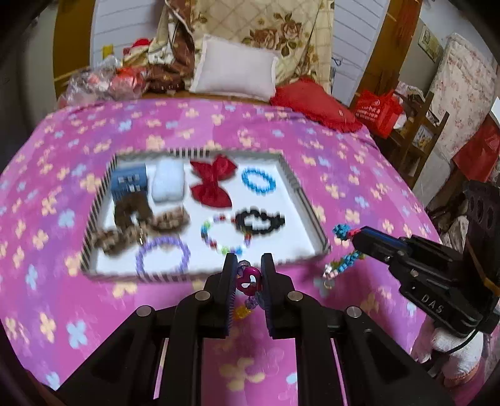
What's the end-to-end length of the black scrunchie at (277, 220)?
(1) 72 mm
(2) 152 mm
(1)
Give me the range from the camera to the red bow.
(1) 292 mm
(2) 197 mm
(1)
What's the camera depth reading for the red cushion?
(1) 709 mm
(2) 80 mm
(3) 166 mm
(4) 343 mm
(1)
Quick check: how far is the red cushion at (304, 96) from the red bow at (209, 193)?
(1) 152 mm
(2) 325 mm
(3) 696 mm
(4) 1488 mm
(3)
